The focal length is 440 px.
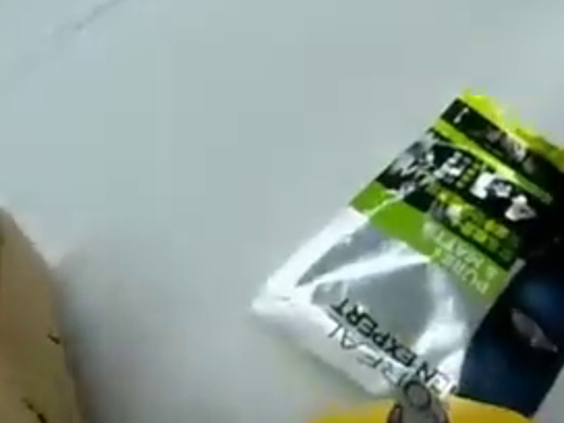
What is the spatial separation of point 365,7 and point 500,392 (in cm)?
25.5

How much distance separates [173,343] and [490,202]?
0.160m

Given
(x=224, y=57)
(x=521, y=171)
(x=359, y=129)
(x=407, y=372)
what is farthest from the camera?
(x=224, y=57)

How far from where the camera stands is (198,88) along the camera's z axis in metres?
0.257

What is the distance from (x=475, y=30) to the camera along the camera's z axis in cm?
25.5

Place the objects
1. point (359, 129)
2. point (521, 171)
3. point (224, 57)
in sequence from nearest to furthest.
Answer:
point (521, 171), point (359, 129), point (224, 57)

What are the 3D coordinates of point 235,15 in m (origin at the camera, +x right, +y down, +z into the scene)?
(-0.041, -0.137, 0.292)

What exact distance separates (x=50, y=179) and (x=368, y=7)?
0.236 meters

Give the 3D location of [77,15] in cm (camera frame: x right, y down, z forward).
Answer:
(-19.7, -16.6, 33.7)

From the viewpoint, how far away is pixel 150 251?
8.10 inches

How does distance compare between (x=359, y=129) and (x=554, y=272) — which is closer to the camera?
(x=554, y=272)

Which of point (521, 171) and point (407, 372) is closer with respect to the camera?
point (407, 372)

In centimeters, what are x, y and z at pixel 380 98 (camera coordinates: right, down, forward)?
(5.3, -6.3, 23.3)

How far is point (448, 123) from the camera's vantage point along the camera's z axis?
21.7 centimetres

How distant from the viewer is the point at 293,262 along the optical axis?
0.628ft

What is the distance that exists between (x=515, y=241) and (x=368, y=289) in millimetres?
71

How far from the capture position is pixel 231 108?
0.244 m

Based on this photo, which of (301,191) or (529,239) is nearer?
(529,239)

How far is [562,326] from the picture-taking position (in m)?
0.154

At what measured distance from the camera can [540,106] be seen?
0.706ft

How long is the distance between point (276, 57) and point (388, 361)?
0.620 ft

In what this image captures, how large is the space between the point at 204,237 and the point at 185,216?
0.016m

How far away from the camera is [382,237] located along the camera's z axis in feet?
0.624
